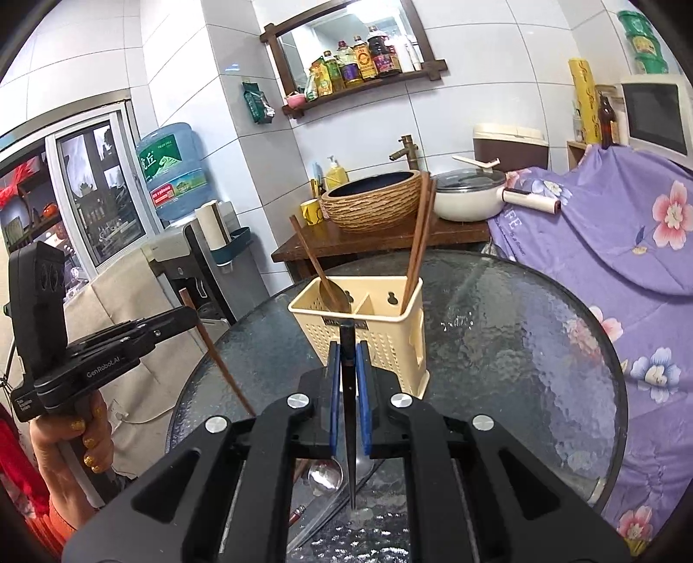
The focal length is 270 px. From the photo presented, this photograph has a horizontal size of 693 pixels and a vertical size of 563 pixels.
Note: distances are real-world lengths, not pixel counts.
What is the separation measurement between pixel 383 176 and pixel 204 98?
85.7 centimetres

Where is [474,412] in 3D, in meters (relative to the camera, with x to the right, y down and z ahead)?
(0.158, 0.163, 0.271)

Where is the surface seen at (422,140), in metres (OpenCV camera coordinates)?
(0.333, -0.608, 1.022)

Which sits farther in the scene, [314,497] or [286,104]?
[286,104]

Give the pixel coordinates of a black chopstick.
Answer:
(350, 433)

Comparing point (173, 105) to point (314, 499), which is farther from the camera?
point (173, 105)

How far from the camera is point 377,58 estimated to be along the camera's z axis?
0.778m

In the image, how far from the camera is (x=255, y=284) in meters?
1.176

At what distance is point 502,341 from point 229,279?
98.8 cm

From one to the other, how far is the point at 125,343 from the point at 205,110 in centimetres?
111.6

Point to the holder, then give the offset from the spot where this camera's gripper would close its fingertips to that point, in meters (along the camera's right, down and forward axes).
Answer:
(390, 342), offset (0.043, 0.026, 0.127)

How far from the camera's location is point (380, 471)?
0.243m

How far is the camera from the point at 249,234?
1018mm

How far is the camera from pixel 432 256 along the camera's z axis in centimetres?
64.3

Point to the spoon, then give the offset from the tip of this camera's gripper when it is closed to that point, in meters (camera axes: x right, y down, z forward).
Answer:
[325,474], offset (-0.024, 0.177, 0.105)

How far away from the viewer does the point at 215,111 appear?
819 mm

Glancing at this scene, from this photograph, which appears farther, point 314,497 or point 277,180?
point 277,180

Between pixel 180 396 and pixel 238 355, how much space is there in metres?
0.160

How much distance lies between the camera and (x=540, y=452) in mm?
185

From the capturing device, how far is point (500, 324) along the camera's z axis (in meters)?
0.379
